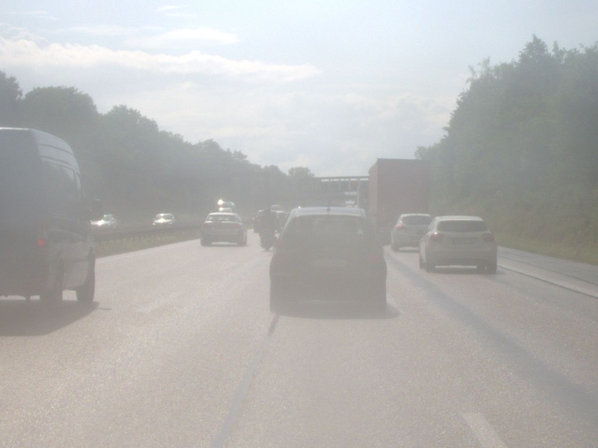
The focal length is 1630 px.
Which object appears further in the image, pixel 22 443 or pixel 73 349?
pixel 73 349

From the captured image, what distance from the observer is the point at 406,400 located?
514 inches

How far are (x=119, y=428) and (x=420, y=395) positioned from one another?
286cm

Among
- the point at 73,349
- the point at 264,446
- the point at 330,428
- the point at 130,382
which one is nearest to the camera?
the point at 264,446

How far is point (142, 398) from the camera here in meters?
13.0

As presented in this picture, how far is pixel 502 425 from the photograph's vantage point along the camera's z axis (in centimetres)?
1141

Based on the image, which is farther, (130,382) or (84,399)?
(130,382)

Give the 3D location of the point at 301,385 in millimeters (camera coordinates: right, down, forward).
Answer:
(25, 1383, 14055)

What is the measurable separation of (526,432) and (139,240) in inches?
2022

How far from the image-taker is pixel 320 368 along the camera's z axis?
1563 centimetres

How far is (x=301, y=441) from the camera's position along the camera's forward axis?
10.5m

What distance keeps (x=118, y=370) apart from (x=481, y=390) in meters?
3.47

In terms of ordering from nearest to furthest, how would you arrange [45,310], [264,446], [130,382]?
1. [264,446]
2. [130,382]
3. [45,310]

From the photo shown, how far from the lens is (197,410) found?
40.1 ft

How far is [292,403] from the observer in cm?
1262

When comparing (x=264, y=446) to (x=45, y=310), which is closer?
(x=264, y=446)

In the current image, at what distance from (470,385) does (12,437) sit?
477 cm

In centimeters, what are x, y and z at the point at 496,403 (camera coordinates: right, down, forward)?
(157, 141, 1293)

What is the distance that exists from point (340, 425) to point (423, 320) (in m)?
10.9

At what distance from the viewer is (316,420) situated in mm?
11817

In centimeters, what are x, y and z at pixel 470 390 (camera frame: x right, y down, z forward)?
(144, 139, 1372)

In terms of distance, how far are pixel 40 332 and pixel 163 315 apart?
337 cm

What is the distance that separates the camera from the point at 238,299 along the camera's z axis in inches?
1058
